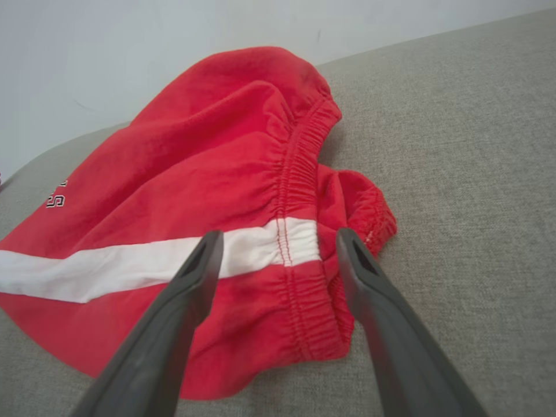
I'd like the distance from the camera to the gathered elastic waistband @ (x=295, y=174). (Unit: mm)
133 millimeters from the camera.
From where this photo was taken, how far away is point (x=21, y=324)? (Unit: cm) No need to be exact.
19 centimeters from the camera.
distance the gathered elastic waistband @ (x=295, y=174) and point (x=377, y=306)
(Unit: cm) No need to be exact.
7 centimeters
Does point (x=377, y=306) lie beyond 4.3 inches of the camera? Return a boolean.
False
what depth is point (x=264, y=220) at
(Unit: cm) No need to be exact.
The camera is 13 centimeters from point (x=264, y=220).
